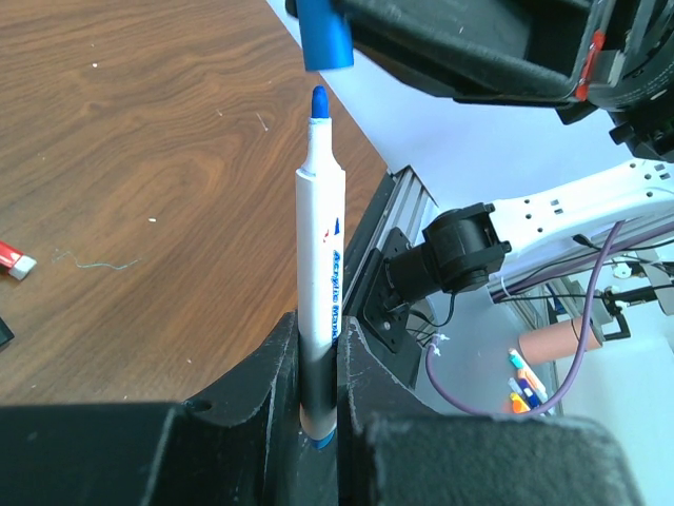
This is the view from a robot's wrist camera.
the white pen @ (318,264) range from camera - 106 mm
the surface at (499,17) distance from lens - 114 mm
camera-to-surface at (547,324) distance - 1041 mm
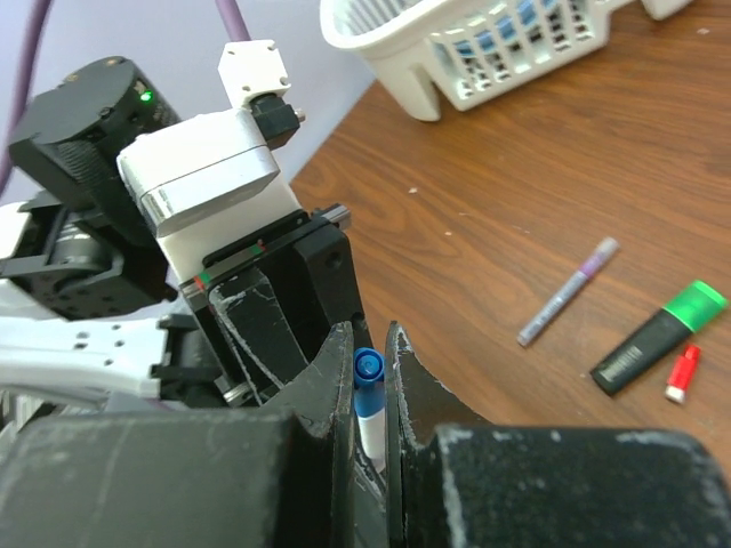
the thin purple pen @ (568,291) range from camera - 384 mm
the small red cap @ (684,372) distance from lens - 312 mm
camera-to-surface at (324,387) distance - 92 mm
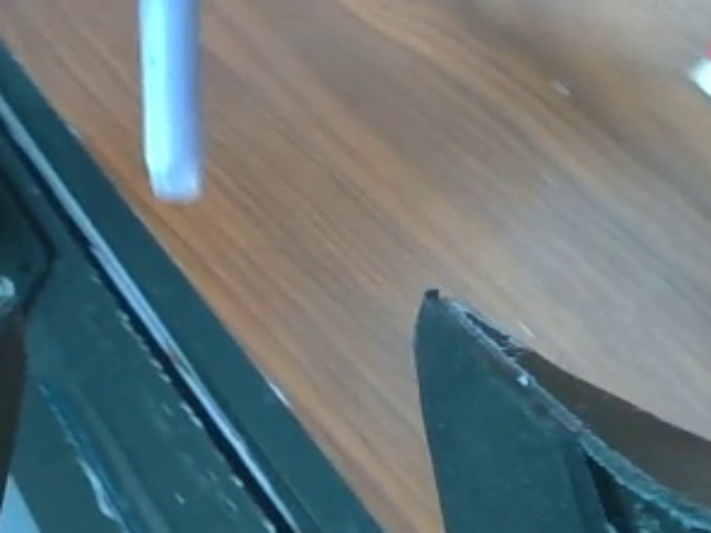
the purple pen @ (169,66) range from camera - 167 mm
the black rail @ (232,452) distance from lens - 385 mm
camera-to-surface at (360,420) distance - 352 mm
